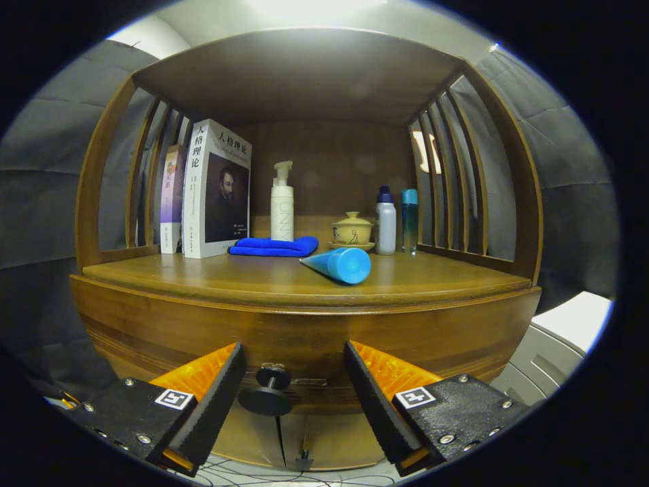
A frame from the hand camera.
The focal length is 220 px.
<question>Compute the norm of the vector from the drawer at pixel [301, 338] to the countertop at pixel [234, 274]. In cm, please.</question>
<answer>It comes to 11.3 centimeters.</answer>
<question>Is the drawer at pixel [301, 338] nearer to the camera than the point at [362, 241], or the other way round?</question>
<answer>The drawer at pixel [301, 338], I think.</answer>
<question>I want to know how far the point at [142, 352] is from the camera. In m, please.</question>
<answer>I'd estimate 0.128 meters.</answer>
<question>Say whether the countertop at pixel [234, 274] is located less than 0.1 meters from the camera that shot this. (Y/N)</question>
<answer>N</answer>
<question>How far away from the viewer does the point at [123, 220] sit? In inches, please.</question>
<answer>Its depth is about 24.1 inches.</answer>
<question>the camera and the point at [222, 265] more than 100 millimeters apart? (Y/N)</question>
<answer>Y</answer>
